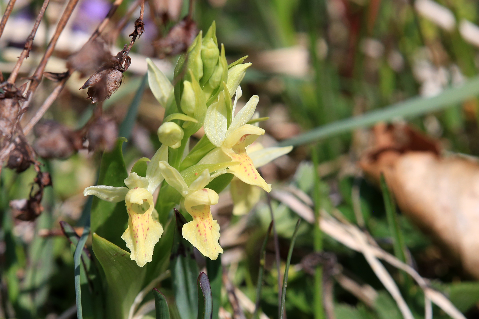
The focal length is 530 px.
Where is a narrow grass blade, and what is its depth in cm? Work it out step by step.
Pixel: (393, 221)
Edge pixels: (382, 173), (403, 262)
Size in pixels = sqrt((403 - 382)^2 + (262 - 173)^2) = 91 px
Real size: about 2.4 cm
Distance = focal length * real size / size in pixels = 530 * 2.4 / 91 = 14.0 cm
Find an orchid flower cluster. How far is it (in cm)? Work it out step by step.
Pixel: (200, 160)
Edge pixels: (141, 265), (214, 24)
Size in pixels = sqrt((214 - 141)^2 + (265 - 24)^2) = 252 px
Real size: about 5.2 cm
Distance = focal length * real size / size in pixels = 530 * 5.2 / 252 = 10.9 cm
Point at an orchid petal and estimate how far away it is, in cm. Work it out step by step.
Pixel: (141, 225)
Edge pixels: (138, 187), (142, 265)
Size in pixels = sqrt((142 - 138)^2 + (265 - 187)^2) = 78 px
Real size: about 1.5 cm
Distance = focal length * real size / size in pixels = 530 * 1.5 / 78 = 10.2 cm
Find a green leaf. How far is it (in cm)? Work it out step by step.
Pixel: (106, 210)
Edge pixels: (109, 241), (119, 137)
Size in pixels = sqrt((119 - 109)^2 + (241 - 137)^2) = 104 px
Real size: about 2.2 cm
Distance = focal length * real size / size in pixels = 530 * 2.2 / 104 = 11.2 cm
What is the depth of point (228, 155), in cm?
11.0
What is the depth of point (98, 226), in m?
0.113
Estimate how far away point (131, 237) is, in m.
0.103
